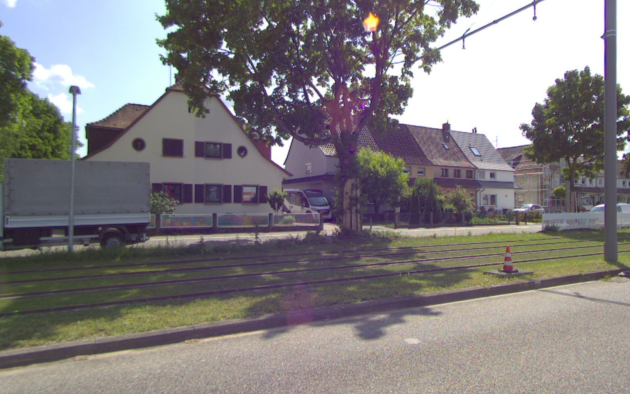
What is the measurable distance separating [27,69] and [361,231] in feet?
41.4

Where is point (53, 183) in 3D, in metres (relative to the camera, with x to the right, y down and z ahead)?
(-7.65, -0.39, 12.77)

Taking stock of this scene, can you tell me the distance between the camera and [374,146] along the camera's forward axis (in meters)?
41.3

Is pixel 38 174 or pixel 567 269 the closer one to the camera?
pixel 567 269

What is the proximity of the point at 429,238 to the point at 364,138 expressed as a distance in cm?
2584

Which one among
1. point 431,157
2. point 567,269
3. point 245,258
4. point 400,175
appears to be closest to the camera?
point 567,269

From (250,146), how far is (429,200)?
44.3ft

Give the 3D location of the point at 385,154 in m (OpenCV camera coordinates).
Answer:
(6.19, -3.60, 36.37)

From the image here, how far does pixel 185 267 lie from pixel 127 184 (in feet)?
16.6

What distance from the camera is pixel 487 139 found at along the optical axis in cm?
5235

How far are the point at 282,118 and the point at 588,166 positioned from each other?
2174 cm

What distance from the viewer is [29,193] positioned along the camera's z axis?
492 inches

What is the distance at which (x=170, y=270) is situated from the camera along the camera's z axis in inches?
382

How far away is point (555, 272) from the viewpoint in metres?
8.33

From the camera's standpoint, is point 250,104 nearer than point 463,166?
Yes

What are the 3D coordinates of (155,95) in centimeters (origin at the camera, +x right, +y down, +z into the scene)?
(-1002, -613, 2709)

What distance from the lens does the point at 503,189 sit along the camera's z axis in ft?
160

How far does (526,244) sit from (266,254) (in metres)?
9.58

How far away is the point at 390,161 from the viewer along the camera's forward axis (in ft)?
113

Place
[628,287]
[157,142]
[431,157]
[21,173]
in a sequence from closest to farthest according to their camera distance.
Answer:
[628,287] < [21,173] < [157,142] < [431,157]

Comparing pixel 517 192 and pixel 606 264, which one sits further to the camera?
pixel 517 192

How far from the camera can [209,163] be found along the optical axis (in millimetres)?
28729

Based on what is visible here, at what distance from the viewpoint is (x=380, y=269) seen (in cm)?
955
